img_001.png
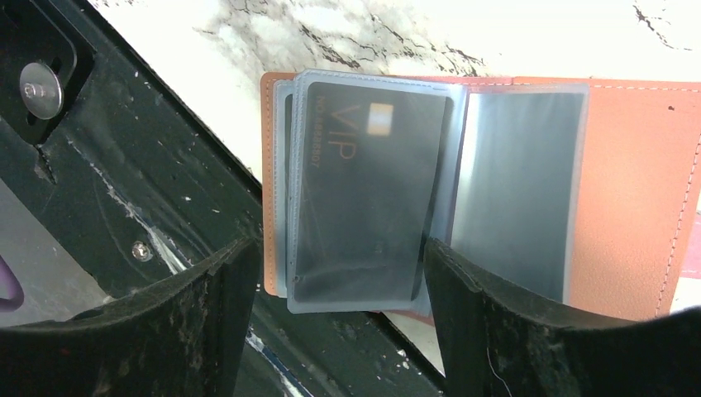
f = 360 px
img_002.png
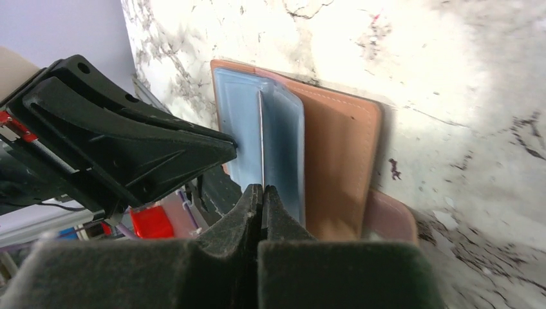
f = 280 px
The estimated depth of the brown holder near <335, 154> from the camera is 137 mm.
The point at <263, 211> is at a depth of 106 mm.
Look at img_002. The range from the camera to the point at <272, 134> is 170 mm.
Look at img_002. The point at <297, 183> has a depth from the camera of 158 mm.
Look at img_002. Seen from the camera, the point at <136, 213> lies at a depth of 738 mm.
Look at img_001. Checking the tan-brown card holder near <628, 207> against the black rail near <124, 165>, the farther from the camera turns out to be the black rail.
